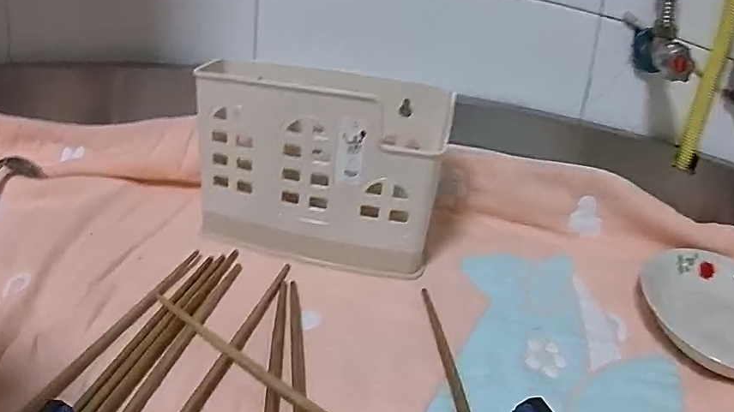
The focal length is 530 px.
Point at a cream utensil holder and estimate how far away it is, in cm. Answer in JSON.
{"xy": [321, 179], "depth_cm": 38.6}
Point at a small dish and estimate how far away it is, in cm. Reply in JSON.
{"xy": [719, 325], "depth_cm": 34.6}
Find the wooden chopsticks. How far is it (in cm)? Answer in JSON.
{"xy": [218, 373], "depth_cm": 30.9}
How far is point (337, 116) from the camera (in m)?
0.355
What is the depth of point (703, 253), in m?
0.398
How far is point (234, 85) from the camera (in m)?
0.369
